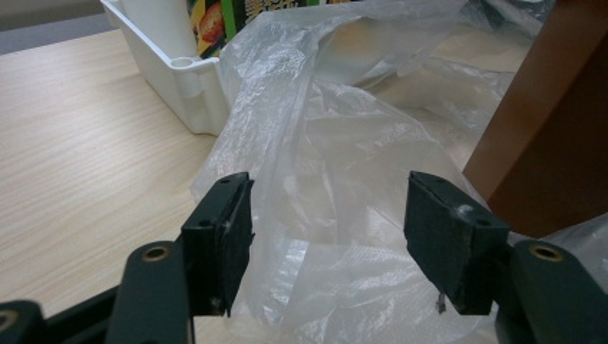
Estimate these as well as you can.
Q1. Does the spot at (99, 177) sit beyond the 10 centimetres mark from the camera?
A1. Yes.

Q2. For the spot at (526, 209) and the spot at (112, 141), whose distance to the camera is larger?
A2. spot at (112, 141)

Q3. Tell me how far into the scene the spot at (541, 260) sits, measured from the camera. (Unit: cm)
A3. 6

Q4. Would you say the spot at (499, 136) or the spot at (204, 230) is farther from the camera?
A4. spot at (499, 136)

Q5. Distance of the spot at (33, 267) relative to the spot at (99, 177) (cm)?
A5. 8

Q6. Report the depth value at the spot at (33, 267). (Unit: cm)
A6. 20

